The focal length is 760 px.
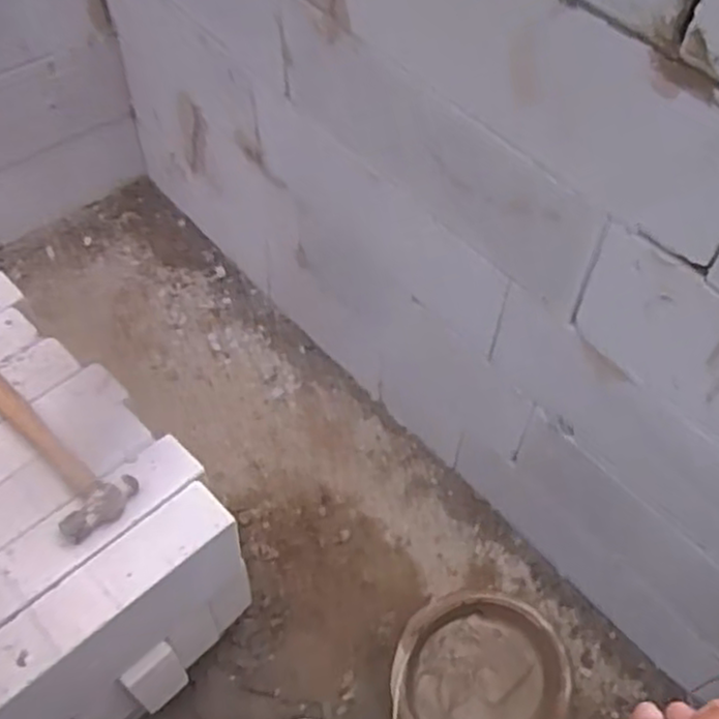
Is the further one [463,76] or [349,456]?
[349,456]

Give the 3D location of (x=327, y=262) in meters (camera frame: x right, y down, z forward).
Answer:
(-0.062, -0.184, 1.502)

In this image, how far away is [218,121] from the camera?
4.787ft

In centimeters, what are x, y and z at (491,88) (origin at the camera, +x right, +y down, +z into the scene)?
(15.1, -30.5, 90.0)

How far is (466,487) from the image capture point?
149.9 cm

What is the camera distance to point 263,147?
139.2cm

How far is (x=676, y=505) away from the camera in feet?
3.33

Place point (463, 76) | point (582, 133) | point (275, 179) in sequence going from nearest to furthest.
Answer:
point (582, 133), point (463, 76), point (275, 179)

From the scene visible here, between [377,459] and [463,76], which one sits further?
[377,459]

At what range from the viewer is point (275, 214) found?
1525 mm

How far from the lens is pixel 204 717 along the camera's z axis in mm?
1255

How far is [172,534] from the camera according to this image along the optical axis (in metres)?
0.88

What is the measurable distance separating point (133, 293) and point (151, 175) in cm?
28.9

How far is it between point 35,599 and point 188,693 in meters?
0.54

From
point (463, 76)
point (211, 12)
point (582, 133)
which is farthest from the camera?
point (211, 12)

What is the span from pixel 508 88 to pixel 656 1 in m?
0.21

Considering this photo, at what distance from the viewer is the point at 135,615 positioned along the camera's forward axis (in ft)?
2.82

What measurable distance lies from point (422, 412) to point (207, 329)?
530 mm

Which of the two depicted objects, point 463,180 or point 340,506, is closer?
point 463,180

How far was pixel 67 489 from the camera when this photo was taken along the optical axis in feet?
2.94

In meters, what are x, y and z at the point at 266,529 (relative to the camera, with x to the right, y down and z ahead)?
(-0.180, 0.330, 1.448)

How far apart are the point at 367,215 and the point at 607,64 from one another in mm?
577

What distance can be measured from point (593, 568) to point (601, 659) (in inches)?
7.09
